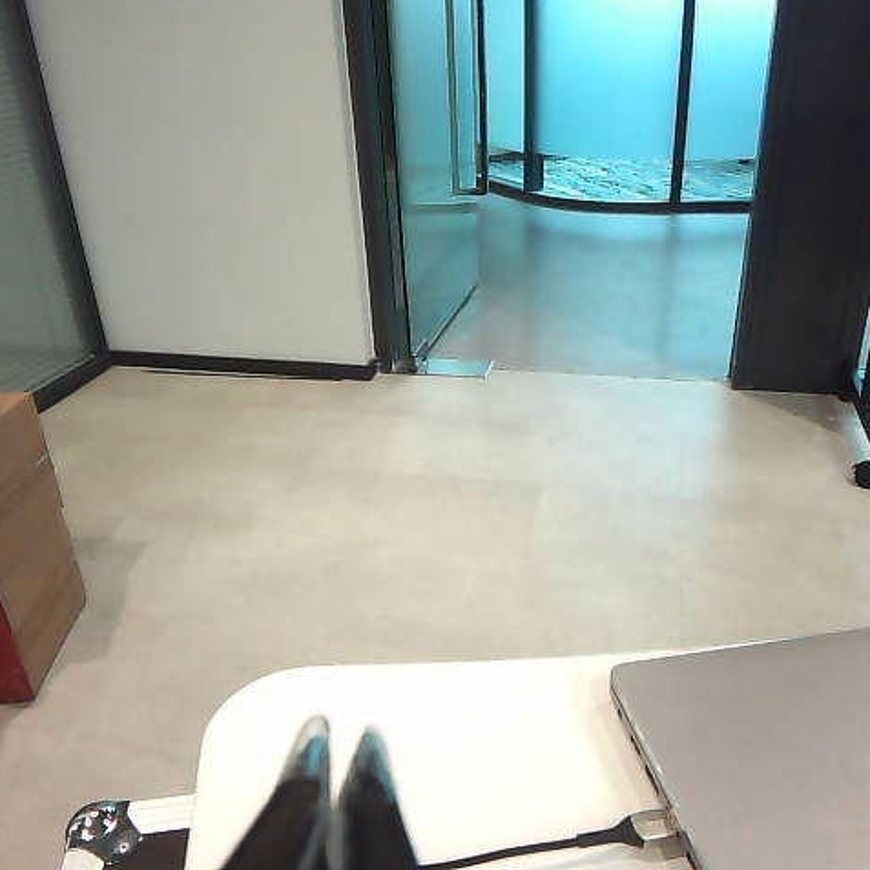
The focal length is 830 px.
[request] What lateral correction lines the TCP up with the silver laptop at <823, 752>?
[reply] Looks like 184 mm right.
[request] Camera-to-silver laptop at <823, 752> range?
[reply] 363 mm from the camera.
